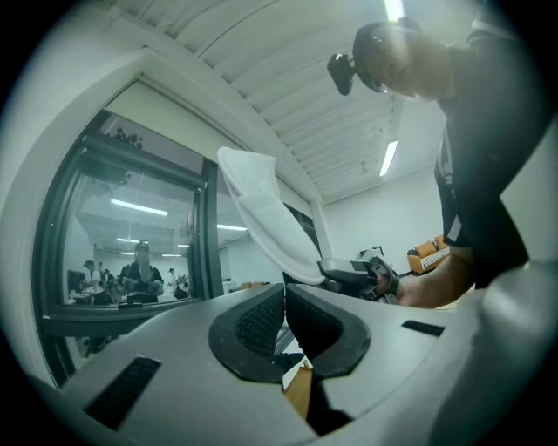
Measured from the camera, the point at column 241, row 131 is 1.2 m away.
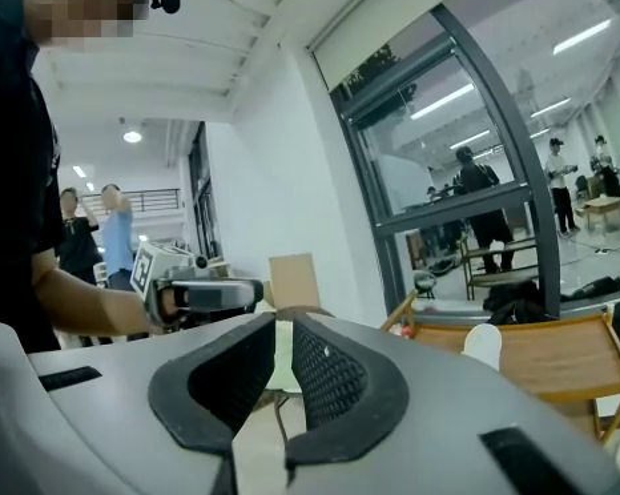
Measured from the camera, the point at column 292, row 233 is 1.5 m away.
